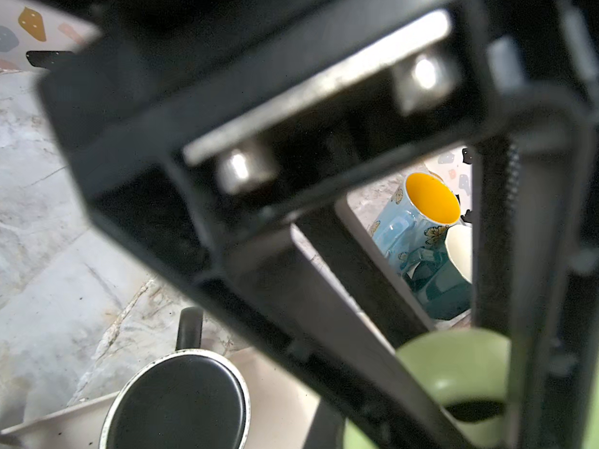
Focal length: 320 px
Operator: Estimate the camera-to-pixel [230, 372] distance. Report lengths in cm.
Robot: 23.8
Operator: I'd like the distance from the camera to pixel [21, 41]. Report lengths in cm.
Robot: 51.0
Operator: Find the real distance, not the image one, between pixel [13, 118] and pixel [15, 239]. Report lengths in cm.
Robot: 16.2
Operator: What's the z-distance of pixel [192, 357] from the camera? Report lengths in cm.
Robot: 23.8
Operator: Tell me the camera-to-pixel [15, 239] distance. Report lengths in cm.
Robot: 35.6
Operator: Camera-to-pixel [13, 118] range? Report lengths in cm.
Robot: 43.2
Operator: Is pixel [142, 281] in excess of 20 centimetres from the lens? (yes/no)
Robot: yes
